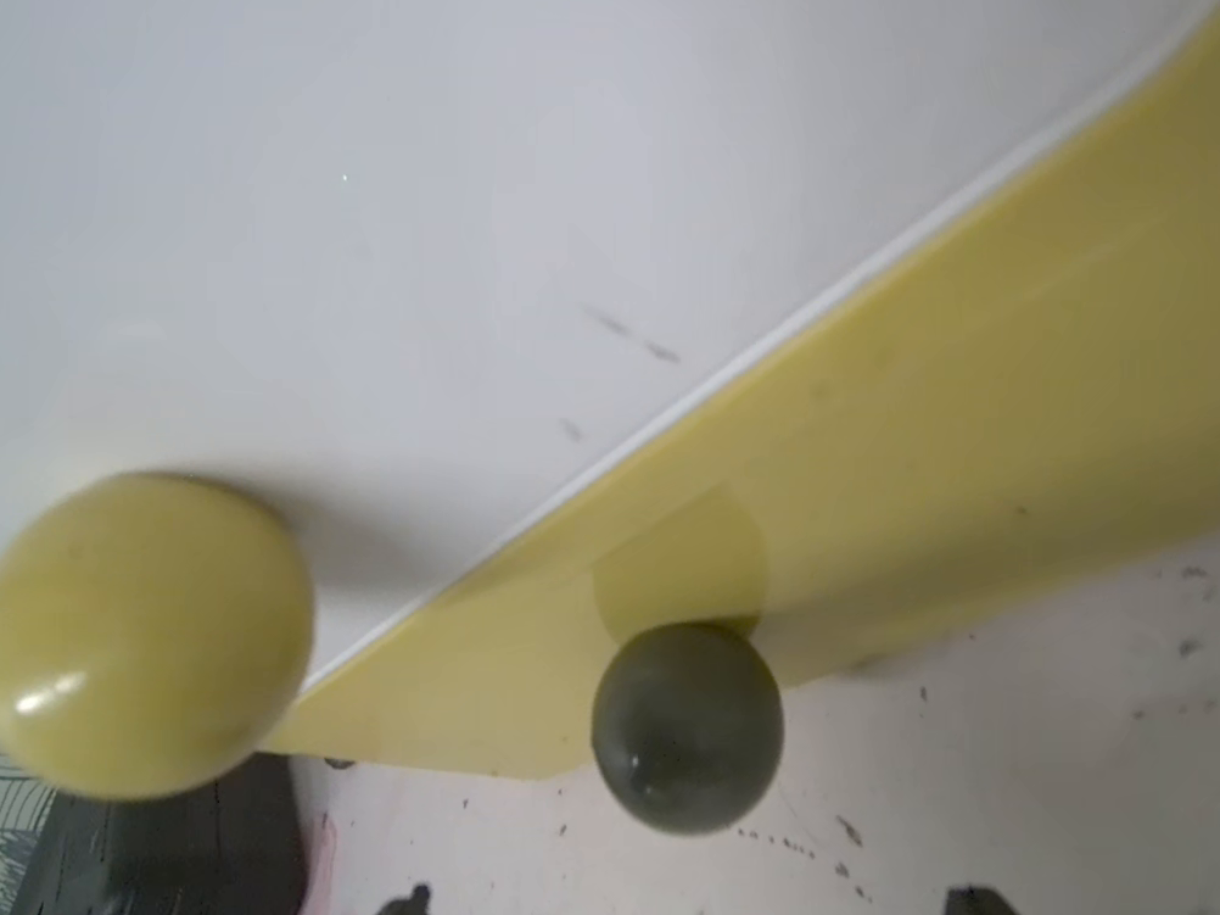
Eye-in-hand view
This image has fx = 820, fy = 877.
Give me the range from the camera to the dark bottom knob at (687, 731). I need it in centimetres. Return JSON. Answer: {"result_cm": 11.0}
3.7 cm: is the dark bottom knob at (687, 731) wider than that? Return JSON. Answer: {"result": false}
